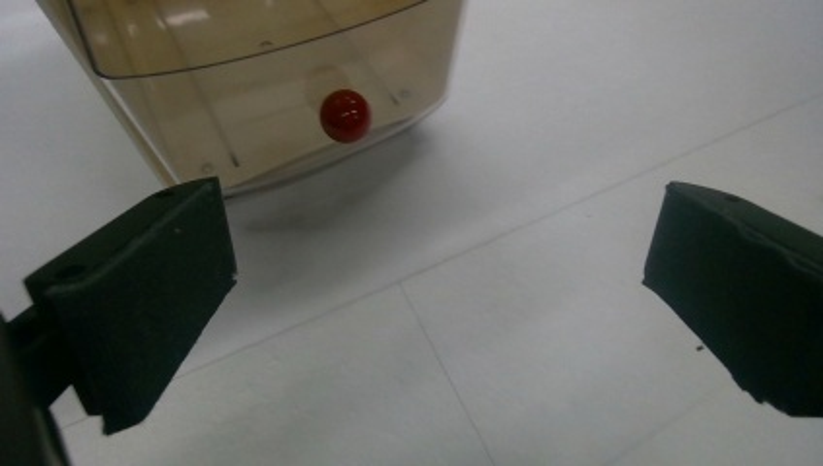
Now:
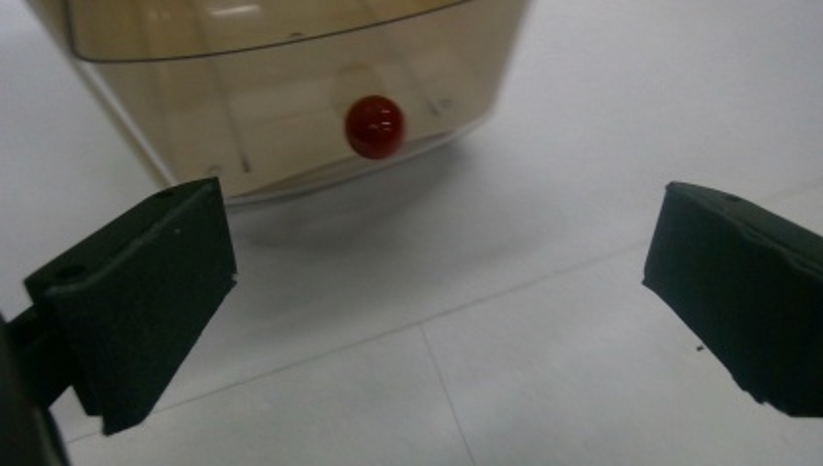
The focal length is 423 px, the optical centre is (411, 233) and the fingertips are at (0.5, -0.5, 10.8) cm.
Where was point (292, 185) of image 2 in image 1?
[277, 174]
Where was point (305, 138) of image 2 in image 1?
[285, 133]
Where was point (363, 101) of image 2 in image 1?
[334, 95]
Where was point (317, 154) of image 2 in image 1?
[296, 146]
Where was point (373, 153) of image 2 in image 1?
[346, 137]
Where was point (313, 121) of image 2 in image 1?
[290, 118]
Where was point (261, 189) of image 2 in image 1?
[250, 180]
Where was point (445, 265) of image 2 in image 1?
[417, 232]
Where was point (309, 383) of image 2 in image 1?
[311, 340]
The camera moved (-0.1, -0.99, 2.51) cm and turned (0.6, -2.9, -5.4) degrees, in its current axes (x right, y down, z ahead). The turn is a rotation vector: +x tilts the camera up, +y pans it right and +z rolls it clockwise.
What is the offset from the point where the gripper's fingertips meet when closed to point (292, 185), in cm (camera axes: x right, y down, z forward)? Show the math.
Same point in image 1: (277, 174)
Lens distortion: small
With the camera's turn undone = (277, 174) rotated by (-0.6, 2.9, 5.4) degrees = (306, 168)
Parallax in y = 168 − 185 = -17 px
Pixels from centre = 168 − 233 = -65 px
Depth = (focal length × move down − pixels from centre × move ahead) / parallax = (423 × (-0.99) − (-65) × 2.51) / (-17) = (-418.77 − (-163.15)) / (-17) = -255.62 / (-17) = 15.0 cm
Right of the camera = (x − centre x) × depth / focal length = (292 − 411) × 15.0 / 423 = -4.2 cm
Down from the camera = (y − centre y) × depth / focal length = (185 − 233) × 15.0 / 423 = -1.7 cm
Offset = (right, down, depth) − fingertips = (-4.2, -1.7, 15.0) − (0.5, -0.5, 10.8) = (-4.7, -1.2, 4.2) cm
Between the fingers? no
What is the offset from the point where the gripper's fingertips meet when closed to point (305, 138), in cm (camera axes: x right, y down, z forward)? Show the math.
Same point in image 1: (285, 133)
Lens distortion: small, but the shift is too small to rely on once the turn is undone
Estimated depth ≈ 16.1 cm
Right of the camera = (x − centre x) × depth / focal length = (305 − 411) × 16.1 / 423 = -4.0 cm
Down from the camera = (y − centre y) × depth / focal length = (138 − 233) × 16.1 / 423 = -3.6 cm
Offset = (right, down, depth) − fingertips = (-4.0, -3.6, 16.1) − (0.5, -0.5, 10.8) = (-4.5, -3.1, 5.3) cm
Between the fingers? no
